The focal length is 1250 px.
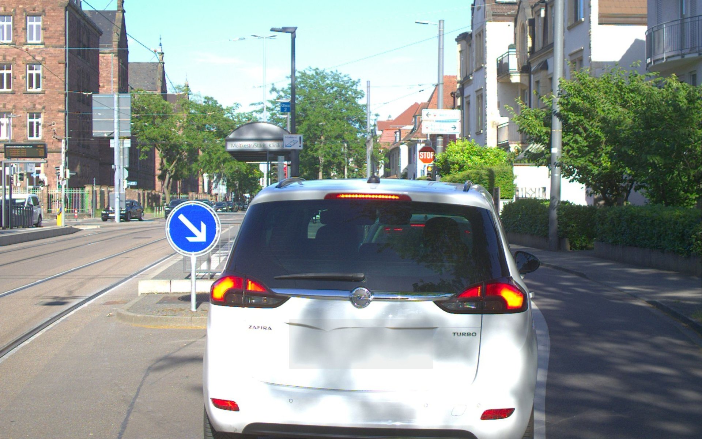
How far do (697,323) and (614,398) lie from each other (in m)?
6.27

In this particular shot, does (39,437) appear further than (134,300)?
No

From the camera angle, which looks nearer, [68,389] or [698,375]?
[68,389]

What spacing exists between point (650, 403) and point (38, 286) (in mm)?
13680

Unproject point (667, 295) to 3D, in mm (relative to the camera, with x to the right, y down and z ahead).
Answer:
(5235, 1302, 20587)

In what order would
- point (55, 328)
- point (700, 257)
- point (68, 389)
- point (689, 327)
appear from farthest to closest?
point (700, 257) > point (689, 327) > point (55, 328) > point (68, 389)

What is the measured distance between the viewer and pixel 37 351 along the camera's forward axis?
1240cm

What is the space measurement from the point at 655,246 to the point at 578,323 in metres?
11.9

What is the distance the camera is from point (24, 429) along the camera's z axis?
835cm

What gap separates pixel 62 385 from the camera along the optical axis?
400 inches

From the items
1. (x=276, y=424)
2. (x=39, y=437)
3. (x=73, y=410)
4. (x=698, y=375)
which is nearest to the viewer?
(x=276, y=424)

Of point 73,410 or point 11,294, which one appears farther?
point 11,294

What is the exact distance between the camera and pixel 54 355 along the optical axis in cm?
1214

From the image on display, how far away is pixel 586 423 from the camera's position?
8.83 m

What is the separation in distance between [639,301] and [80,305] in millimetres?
8550

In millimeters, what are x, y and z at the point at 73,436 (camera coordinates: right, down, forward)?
(-1753, 1404, 7979)

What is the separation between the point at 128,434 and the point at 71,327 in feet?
22.6

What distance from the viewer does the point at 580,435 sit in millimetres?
8436

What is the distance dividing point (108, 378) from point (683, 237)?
16.7 m

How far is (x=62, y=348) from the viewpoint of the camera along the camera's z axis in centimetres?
1267

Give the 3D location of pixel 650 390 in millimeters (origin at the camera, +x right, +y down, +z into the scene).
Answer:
(2556, 1471, 10597)

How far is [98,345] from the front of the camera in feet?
42.3

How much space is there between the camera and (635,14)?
4955cm
